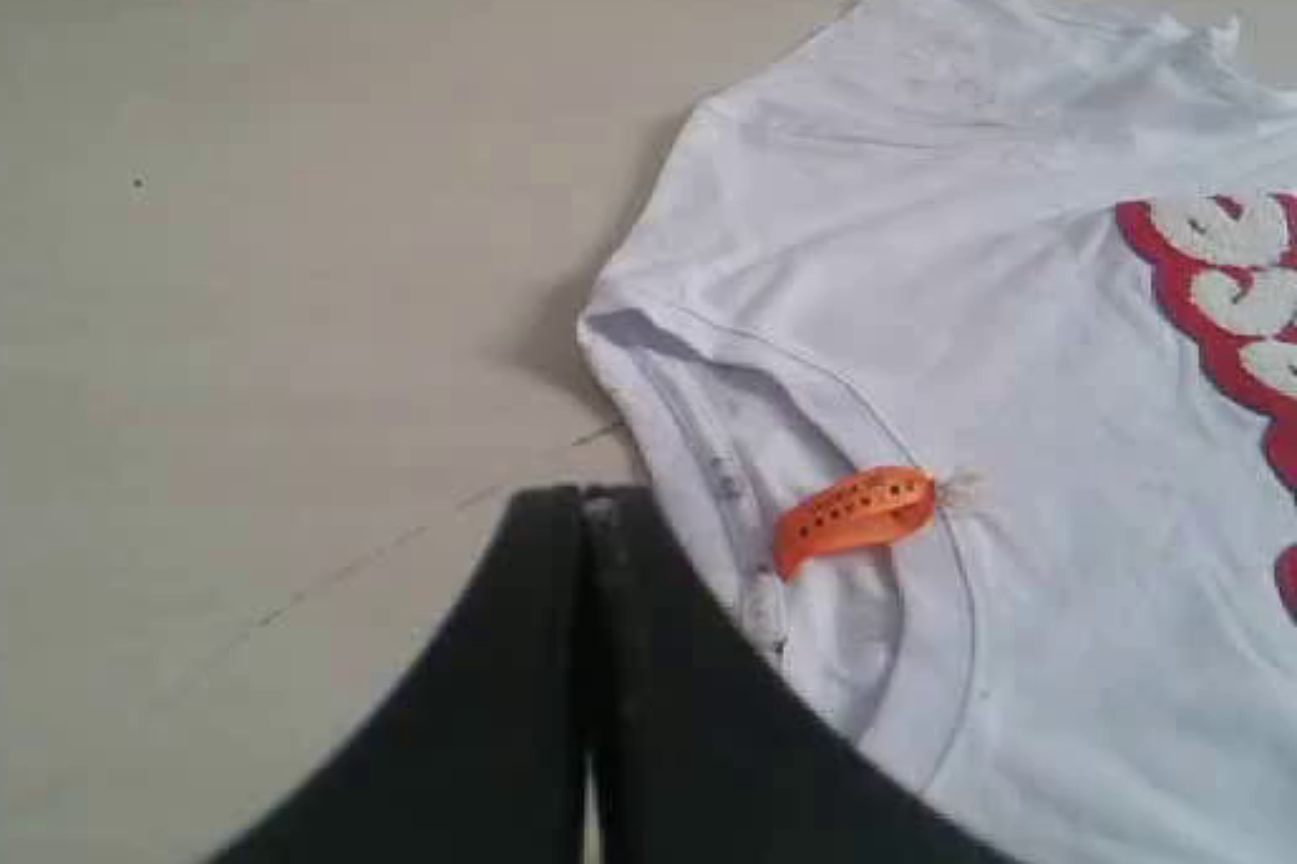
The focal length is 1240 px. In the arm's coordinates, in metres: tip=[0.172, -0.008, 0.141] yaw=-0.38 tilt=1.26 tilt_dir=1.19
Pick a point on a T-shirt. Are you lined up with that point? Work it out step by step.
T-shirt: at (1026, 331)
Going straight down, the gripper lands: below the picture
Gap right in the picture: about 0.149 m
Gap up in the picture: about 0.230 m
Picture right, in the arm's axes = (cos(yaw), sin(yaw)) = (cos(-0.38), sin(-0.38)) = (0.929, -0.371)
Picture up, in the arm's axes = (-sin(yaw), cos(yaw)) = (0.371, 0.929)
Move = gap right * picture right + gap up * picture up = 0.149 * (0.929, -0.371) + 0.230 * (0.371, 0.929) = (0.224, 0.158) m
Target = tip + move = (0.172, -0.008) + (0.224, 0.158) = (0.396, 0.150) m
Distance to move = sqrt(0.224^2 + 0.158^2) = 0.274 m
Lined up (within 0.02 m)? 0.274 >= 0.02, so no
